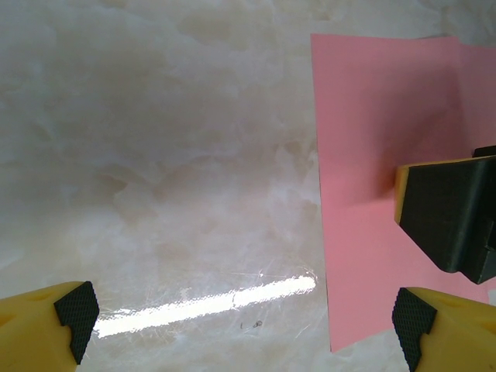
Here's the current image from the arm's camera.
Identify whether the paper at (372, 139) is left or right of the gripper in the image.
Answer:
Confirmed: right.
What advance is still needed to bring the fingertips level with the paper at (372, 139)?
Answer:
Roughly 119 millimeters.
